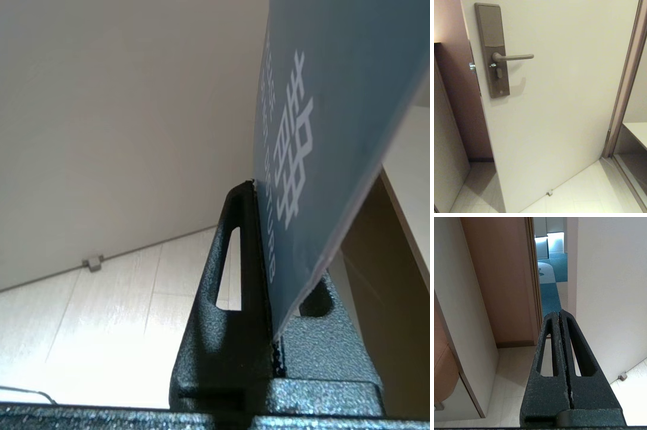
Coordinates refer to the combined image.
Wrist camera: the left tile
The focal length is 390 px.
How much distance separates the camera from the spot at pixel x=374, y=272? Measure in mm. 964 millimetres.
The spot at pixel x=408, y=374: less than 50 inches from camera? Yes.
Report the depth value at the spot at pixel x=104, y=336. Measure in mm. 859 millimetres.
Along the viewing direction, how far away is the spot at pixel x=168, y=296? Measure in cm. 94 centimetres.
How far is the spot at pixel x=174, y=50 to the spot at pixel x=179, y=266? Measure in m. 0.52 metres.
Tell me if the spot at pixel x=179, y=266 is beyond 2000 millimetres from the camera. No.
